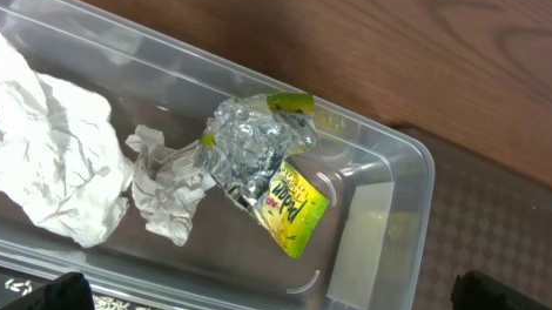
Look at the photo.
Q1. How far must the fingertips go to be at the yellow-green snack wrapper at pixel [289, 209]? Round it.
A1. 0.20 metres, roughly.

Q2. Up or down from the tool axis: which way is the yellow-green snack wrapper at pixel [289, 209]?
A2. Move the gripper down.

